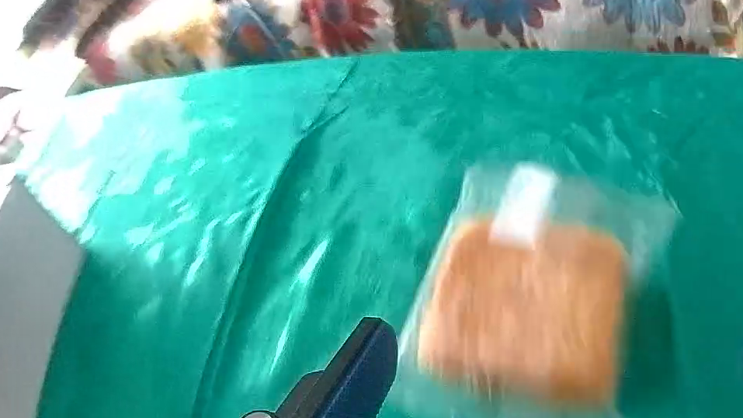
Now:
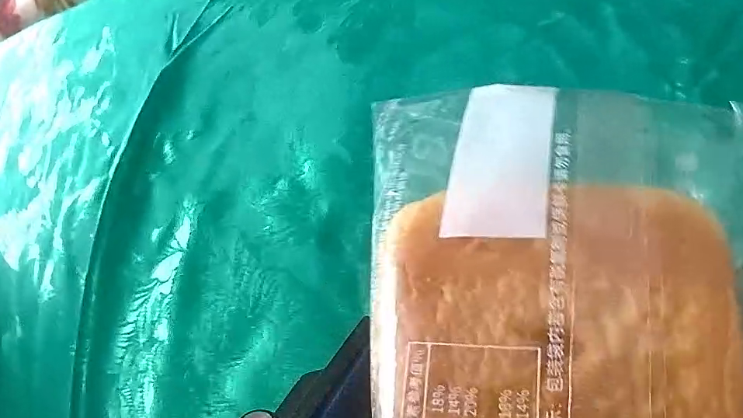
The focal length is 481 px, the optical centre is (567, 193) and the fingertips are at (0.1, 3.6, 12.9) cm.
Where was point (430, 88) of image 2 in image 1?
[489, 169]
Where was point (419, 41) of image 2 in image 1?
[484, 140]
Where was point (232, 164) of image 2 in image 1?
[355, 210]
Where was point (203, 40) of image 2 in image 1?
[329, 125]
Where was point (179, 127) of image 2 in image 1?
[314, 183]
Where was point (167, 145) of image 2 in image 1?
[305, 194]
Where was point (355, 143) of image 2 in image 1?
[441, 201]
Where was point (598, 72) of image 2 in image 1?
[595, 165]
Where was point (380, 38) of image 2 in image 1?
[458, 137]
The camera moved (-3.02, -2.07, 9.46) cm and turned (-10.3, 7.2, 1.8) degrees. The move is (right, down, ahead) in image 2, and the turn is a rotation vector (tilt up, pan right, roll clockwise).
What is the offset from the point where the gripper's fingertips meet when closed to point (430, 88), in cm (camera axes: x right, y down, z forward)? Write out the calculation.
In image 1: (489, 169)
Lens distortion: too large to triangulate
Depth ≈ 16.5 cm
Right of the camera ≈ -4.9 cm
Down from the camera ≈ -3.8 cm
Offset = (right, down, depth) - fingertips = (-4.9, -3.8, 16.5) - (0.1, 3.6, 12.9) = (-5.0, -7.4, 3.6) cm
Is that point where the fingertips would close? no
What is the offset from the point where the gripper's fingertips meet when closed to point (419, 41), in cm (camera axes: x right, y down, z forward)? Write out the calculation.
In image 1: (484, 140)
Lens distortion: too large to triangulate
Depth ≈ 17.5 cm
Right of the camera ≈ -5.8 cm
Down from the camera ≈ -5.9 cm
Offset = (right, down, depth) - fingertips = (-5.8, -5.9, 17.5) - (0.1, 3.6, 12.9) = (-5.9, -9.5, 4.6) cm
Is that point where the fingertips would close? no
